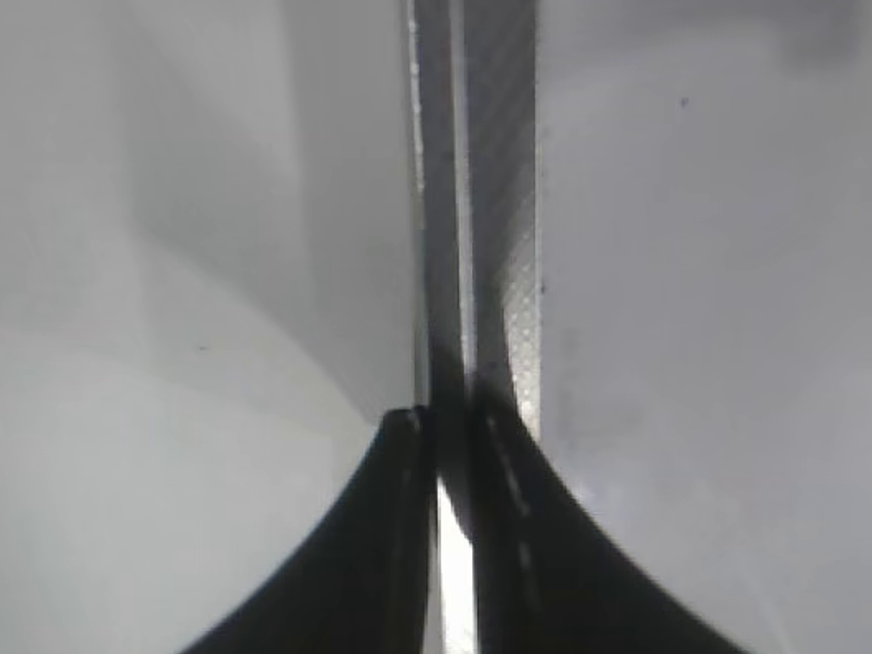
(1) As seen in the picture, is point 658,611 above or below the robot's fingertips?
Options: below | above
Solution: below
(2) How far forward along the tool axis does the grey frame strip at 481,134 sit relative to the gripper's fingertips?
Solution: 8 mm
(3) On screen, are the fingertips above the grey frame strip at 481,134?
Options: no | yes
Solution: no
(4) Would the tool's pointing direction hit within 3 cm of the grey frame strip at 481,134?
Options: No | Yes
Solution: No
